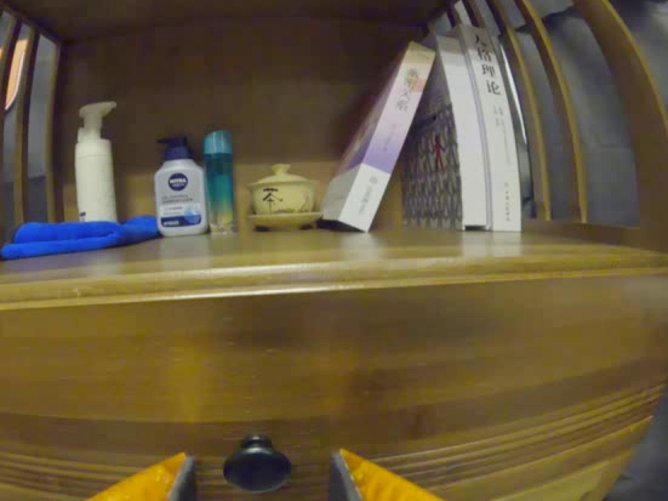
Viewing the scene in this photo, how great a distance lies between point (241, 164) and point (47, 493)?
0.442 m

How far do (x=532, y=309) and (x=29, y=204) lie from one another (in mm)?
489

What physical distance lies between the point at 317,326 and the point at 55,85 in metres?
0.532

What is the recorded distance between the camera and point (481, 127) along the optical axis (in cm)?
34.7

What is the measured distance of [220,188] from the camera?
17.23 inches

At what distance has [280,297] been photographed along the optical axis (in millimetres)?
139

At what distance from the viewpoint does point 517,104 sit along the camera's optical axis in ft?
1.102

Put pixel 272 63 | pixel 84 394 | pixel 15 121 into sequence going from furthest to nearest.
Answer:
1. pixel 272 63
2. pixel 15 121
3. pixel 84 394

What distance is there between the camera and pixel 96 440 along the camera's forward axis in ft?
0.405

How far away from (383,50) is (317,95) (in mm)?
138

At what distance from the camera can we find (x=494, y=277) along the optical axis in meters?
0.154

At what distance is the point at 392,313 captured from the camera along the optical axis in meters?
0.146

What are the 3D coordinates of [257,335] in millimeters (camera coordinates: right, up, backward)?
(-27, -35, -137)

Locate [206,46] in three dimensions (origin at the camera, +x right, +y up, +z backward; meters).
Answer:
(-0.153, 0.329, -0.444)

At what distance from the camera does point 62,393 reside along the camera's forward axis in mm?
121

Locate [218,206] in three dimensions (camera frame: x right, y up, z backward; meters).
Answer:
(-0.132, 0.061, -0.440)

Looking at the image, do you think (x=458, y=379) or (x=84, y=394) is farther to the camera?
(x=458, y=379)

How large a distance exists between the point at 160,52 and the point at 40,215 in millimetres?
299

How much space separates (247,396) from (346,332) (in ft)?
0.153

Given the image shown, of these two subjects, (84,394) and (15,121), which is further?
(15,121)

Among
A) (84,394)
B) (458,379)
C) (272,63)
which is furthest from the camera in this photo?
(272,63)

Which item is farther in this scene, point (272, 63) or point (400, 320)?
point (272, 63)

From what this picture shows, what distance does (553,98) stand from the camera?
0.915 ft
